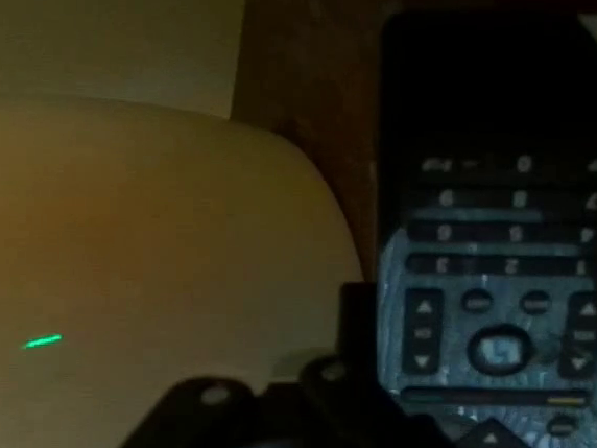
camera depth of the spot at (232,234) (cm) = 32.4
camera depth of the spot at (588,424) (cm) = 16.0
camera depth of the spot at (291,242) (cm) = 33.2
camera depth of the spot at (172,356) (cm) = 30.1
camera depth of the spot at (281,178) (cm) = 35.0
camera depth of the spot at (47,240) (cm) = 30.3
